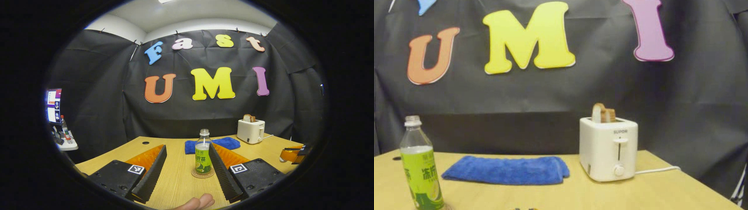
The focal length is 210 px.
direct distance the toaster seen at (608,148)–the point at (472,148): 0.613 m
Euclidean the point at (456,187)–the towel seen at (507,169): 0.165 m
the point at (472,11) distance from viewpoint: 0.843 m
